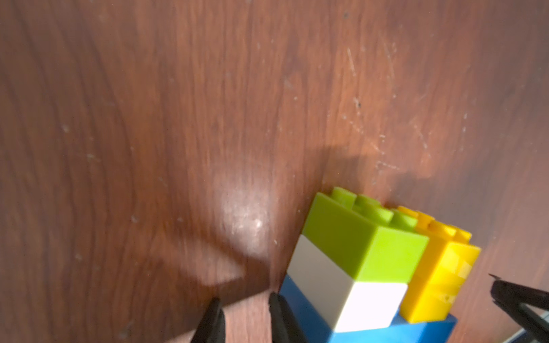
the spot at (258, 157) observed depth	8.3 centimetres
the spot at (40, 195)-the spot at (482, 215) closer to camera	the spot at (40, 195)
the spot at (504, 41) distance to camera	13.0 centimetres
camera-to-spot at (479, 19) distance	11.7 centimetres
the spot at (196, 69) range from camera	6.6 centimetres
